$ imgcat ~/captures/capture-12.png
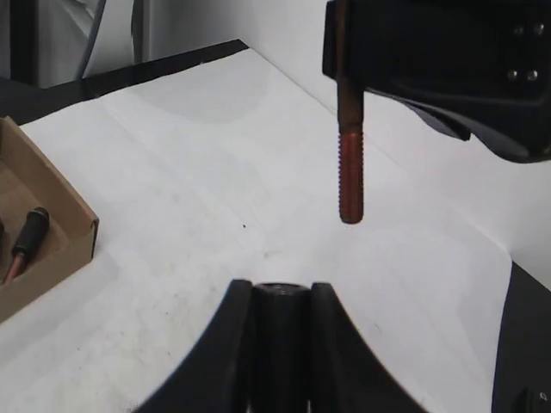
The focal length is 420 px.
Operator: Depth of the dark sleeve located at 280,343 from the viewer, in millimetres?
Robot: 97 mm
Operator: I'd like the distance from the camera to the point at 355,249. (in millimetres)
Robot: 453 mm
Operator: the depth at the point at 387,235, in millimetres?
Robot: 492 mm
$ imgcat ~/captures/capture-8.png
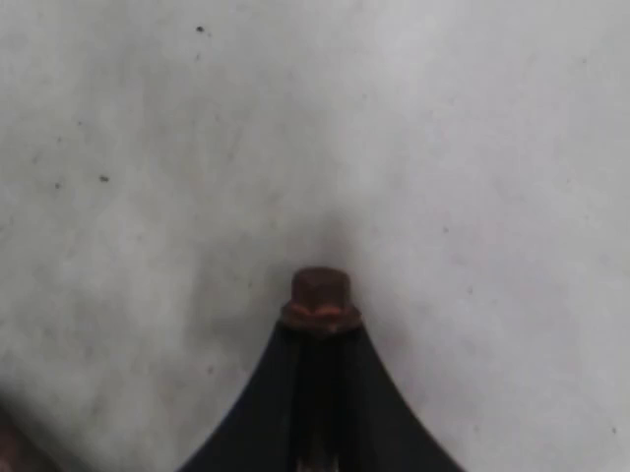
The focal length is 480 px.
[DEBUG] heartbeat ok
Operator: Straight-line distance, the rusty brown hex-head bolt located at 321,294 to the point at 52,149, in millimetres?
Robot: 70 mm
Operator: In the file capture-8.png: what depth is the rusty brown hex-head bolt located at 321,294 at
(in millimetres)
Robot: 98 mm
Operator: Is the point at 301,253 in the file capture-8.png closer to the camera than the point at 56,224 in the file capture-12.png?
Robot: yep
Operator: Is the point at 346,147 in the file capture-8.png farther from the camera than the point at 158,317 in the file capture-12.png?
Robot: nope
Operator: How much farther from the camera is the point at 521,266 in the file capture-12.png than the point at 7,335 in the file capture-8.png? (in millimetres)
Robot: 435 mm
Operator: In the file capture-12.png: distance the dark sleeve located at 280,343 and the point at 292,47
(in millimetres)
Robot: 603 mm
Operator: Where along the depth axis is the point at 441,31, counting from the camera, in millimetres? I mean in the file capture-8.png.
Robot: 107 mm
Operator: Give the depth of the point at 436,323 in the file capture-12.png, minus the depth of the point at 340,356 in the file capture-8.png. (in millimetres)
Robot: 318 mm
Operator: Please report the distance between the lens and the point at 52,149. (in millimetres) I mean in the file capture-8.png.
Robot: 112 mm
